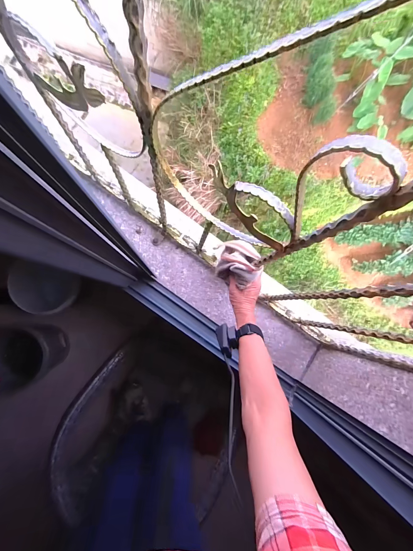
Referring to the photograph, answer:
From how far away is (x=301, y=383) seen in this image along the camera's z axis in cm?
75.0

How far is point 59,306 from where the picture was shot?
121.5 cm

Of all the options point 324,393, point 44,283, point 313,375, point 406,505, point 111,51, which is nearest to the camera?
point 111,51

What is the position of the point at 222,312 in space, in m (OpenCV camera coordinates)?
(0.050, 0.116, 0.774)

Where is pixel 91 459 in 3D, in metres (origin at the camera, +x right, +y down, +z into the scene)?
(-0.415, 0.662, 0.891)

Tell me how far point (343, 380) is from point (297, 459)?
0.385m

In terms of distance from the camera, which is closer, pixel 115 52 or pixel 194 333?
pixel 115 52

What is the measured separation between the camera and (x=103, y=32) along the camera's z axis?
237 millimetres

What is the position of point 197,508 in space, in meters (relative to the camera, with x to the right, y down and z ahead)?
(-0.030, 0.737, 0.782)

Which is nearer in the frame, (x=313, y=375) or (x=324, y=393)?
(x=324, y=393)

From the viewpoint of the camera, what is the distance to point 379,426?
0.481 m

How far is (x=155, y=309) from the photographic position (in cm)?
72.7

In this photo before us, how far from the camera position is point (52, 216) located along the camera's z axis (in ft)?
0.781

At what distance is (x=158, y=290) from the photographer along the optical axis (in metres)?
0.734

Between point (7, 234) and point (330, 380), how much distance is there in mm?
751

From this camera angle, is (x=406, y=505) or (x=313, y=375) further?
(x=313, y=375)

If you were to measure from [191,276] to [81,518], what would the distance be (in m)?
0.844

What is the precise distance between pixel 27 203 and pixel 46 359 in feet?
4.044

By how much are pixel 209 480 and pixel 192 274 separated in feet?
2.309

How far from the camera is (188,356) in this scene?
42.36 inches

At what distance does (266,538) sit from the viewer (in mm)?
231

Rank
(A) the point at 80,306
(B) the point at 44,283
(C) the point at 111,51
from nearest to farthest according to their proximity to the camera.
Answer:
(C) the point at 111,51
(B) the point at 44,283
(A) the point at 80,306

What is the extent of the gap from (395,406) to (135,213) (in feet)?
2.626
